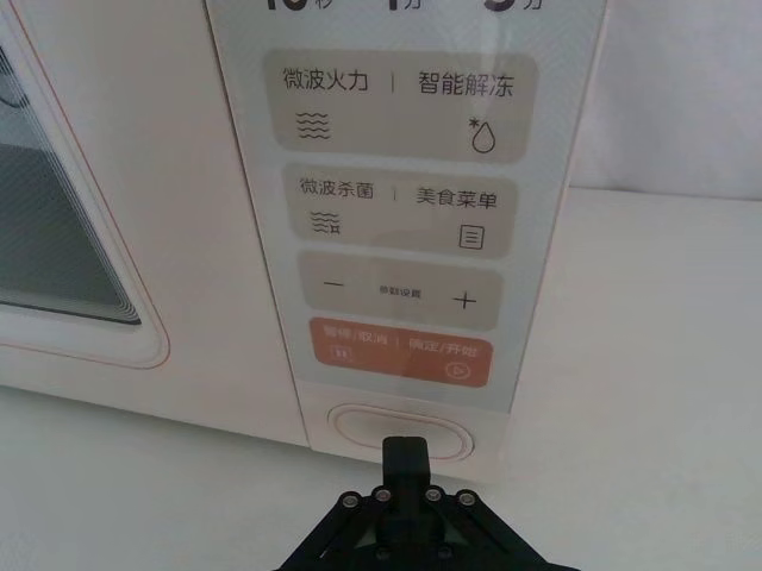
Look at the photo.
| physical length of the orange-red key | 5.8 cm |
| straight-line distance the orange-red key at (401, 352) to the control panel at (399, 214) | 5.1 cm |
